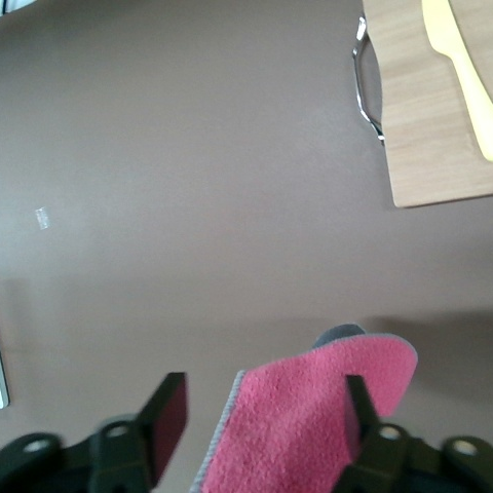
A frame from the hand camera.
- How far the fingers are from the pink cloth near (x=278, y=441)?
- 2.3 cm
